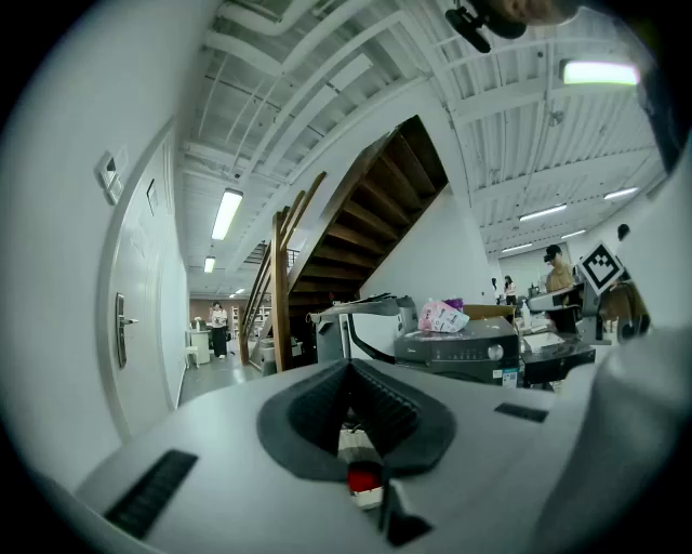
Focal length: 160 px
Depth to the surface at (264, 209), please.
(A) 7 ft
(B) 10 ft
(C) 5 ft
(A) 7 ft

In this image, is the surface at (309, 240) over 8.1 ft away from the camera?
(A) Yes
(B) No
(B) No

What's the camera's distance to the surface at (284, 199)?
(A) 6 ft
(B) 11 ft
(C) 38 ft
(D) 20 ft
(A) 6 ft

